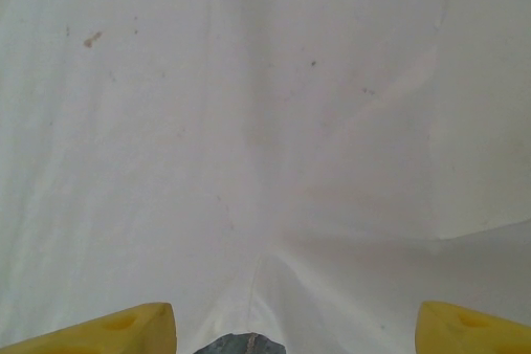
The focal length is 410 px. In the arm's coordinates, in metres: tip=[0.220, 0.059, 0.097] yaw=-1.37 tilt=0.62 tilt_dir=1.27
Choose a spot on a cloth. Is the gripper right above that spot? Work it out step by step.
Cloth: at (294, 130)
Where the gripper would land: (404, 224)
Error right in the image ≈ -0.050 m
Error up in the image ≈ 0.035 m
Image right, in the arm's axes = (cos(yaw), sin(yaw)) = (cos(-1.37), sin(-1.37)) = (0.199, -0.980)
Image up, in the arm's axes = (-sin(yaw), cos(yaw)) = (0.980, 0.199)
Move = error right * image right + error up * image up = -0.050 * (0.199, -0.980) + 0.035 * (0.980, 0.199) = (0.024, 0.056) m
Goal = tip + move = (0.220, 0.059) + (0.024, 0.056) = (0.244, 0.115) m
Length of the move = sqrt(0.024^2 + 0.056^2) = 0.061 m
Lined up (within 0.02 m)? 0.061 >= 0.02, so no
